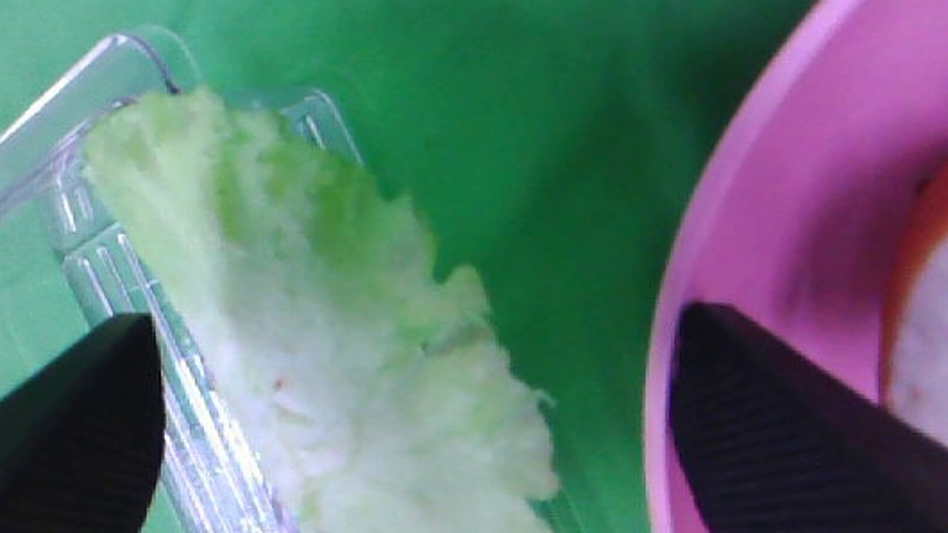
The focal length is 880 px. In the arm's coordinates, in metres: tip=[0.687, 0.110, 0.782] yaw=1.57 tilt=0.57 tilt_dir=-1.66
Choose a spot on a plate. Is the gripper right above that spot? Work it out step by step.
Plate: at (877, 84)
Spot straight below the gripper: (422, 365)
Error right in the image ≈ 0.047 m
Error up in the image ≈ 0.042 m
Image right, in the arm's axes = (cos(yaw), sin(yaw)) = (cos(1.57), sin(1.57)) = (0.001, 1.000)
Image up, in the arm's axes = (-sin(yaw), cos(yaw)) = (-1.000, 0.001)
Move = error right × image right + error up × image up = 0.047 × (0.001, 1.000) + 0.042 × (-1.000, 0.001) = (-0.042, 0.047) m
Goal = tip + move = (0.687, 0.110) + (-0.042, 0.047) = (0.645, 0.157) m
Distance to move = √((-0.042)² + 0.047²) = 0.063 m
Lined up (within 0.02 m)? 0.063 ≥ 0.02, so no
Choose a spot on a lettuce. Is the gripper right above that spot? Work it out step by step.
Lettuce: at (360, 371)
Spot straight below the gripper: (422, 365)
Error right in the image ≈ -0.009 m
Error up in the image ≈ -0.003 m
Image right, in the arm's axes = (cos(yaw), sin(yaw)) = (cos(1.57), sin(1.57)) = (0.001, 1.000)
Image up, in the arm's axes = (-sin(yaw), cos(yaw)) = (-1.000, 0.001)
Move = error right × image right + error up × image up = -0.009 × (0.001, 1.000) + (-0.003) × (-1.000, 0.001) = (0.003, -0.009) m
Goal = tip + move = (0.687, 0.110) + (0.003, -0.009) = (0.690, 0.101) m
Distance to move = √(0.003² + (-0.009)²) = 0.009 m
Lined up (within 0.02 m)? 0.009 < 0.02, so yes
